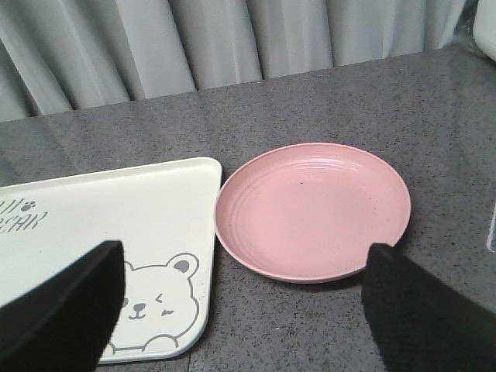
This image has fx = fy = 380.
Looking at the pink plate, how wide is it (m)?
0.19 metres.
What's nearer the camera in this picture, the pink plate or the bear drawing?
The bear drawing.
